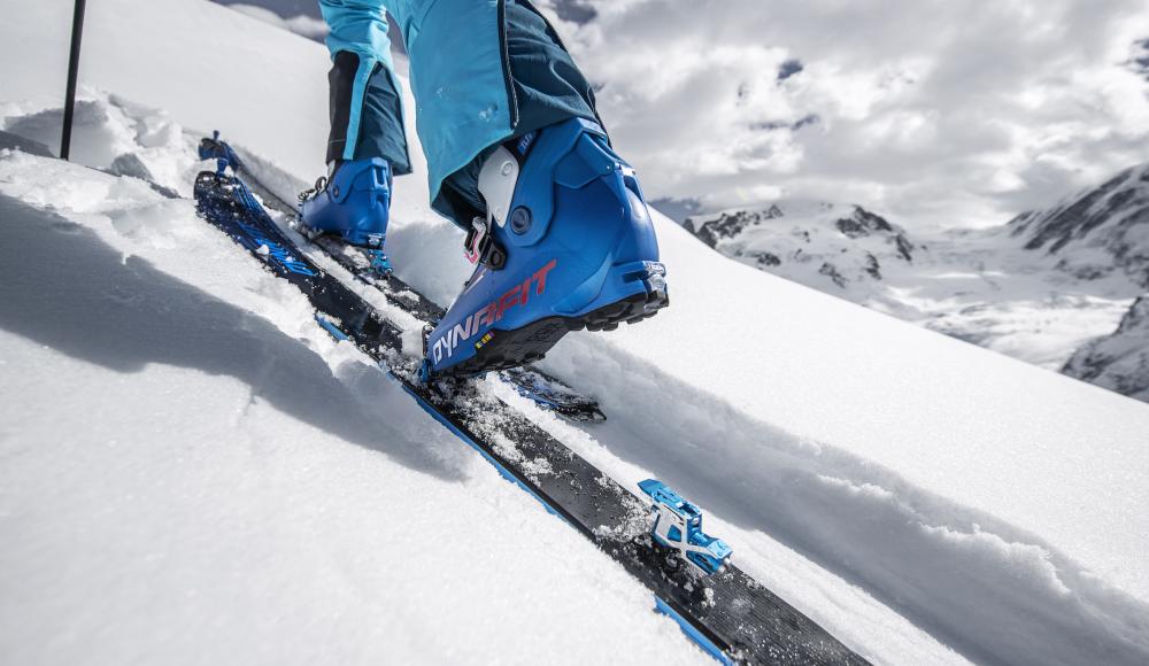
<question>How far from the blue ski boot @ (549,253) is the ski boot sole @ (554,332)?
1: 17 mm
2: 81 mm
3: 37 mm
4: 8 mm</question>
<answer>2</answer>
<question>Say the depth of the ski @ (406,294).
1: 985 mm
2: 1626 mm</question>
<answer>1</answer>
<question>Could you check if the blue ski boot @ (549,253) is closer to the camera than 230 mm?
1: Yes
2: No</question>
<answer>2</answer>
<question>At what distance from the camera does the ski boot sole @ (554,332) appear?
1: 587 mm
2: 162 mm
3: 85 mm
4: 308 mm</question>
<answer>1</answer>
